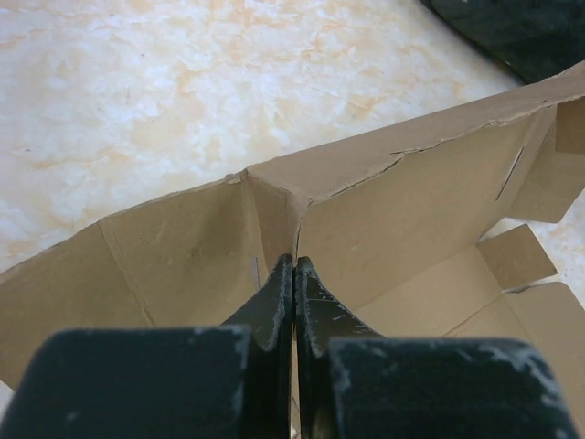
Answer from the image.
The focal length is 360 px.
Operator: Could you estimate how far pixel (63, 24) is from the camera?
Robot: 34.7 cm
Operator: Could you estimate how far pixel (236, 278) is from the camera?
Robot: 21.5 cm
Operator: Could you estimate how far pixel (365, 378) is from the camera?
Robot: 3.1 cm
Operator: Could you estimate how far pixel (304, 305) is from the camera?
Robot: 9.4 cm
